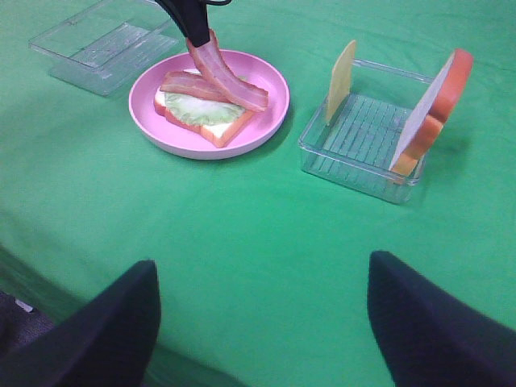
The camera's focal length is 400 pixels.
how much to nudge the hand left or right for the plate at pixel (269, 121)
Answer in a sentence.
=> The lateral shift required before the jaws line up with the plate at pixel (269, 121) is 0.9 inches to the right.
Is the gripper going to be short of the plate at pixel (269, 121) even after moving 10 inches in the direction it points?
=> yes
